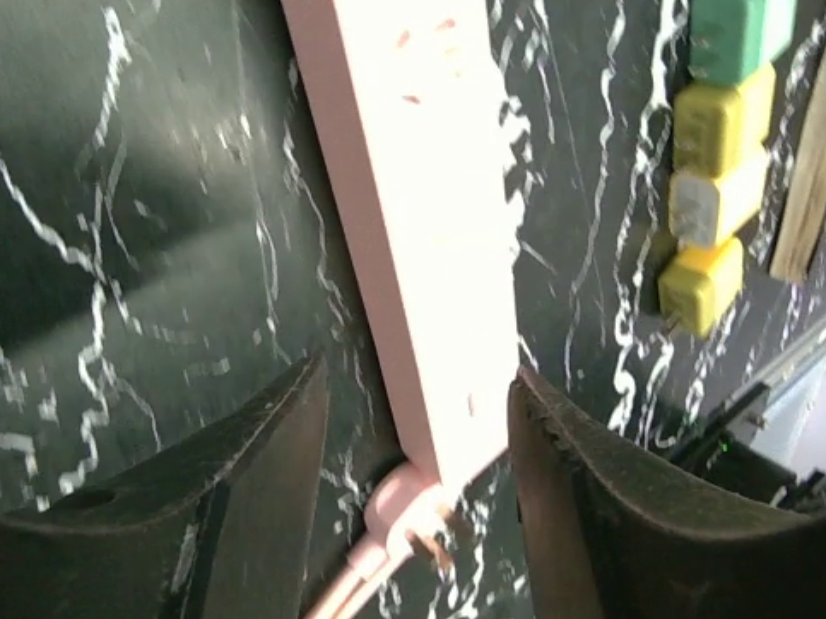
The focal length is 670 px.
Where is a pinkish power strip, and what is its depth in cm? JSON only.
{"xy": [390, 36], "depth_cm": 15.2}
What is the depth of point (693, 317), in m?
0.358
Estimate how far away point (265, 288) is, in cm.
19.1
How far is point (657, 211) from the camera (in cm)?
33.1
